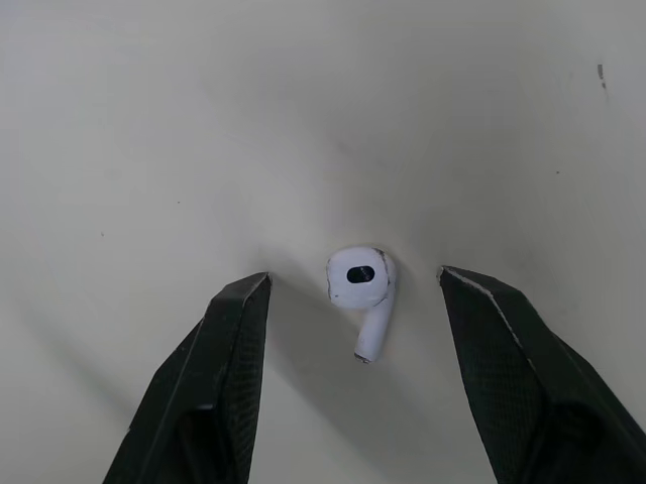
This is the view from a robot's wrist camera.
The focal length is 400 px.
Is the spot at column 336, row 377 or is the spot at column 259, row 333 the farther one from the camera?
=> The spot at column 336, row 377
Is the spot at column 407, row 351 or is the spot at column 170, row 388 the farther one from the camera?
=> The spot at column 407, row 351
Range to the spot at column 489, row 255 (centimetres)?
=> 10.0 centimetres
